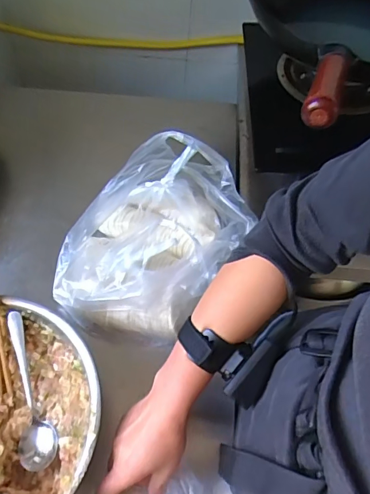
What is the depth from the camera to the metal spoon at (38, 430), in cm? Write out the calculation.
Opposite edges: (18, 311), (32, 471)
True size parallel to the image plane ≈ 18.1 cm
Apparent size = √((32 - 18)² + (471 - 311)²) = 161 px
Focal length ≈ 420 px
Depth = focal length × true size / apparent size = 420 × 18.1 / 161 = 47.2 cm
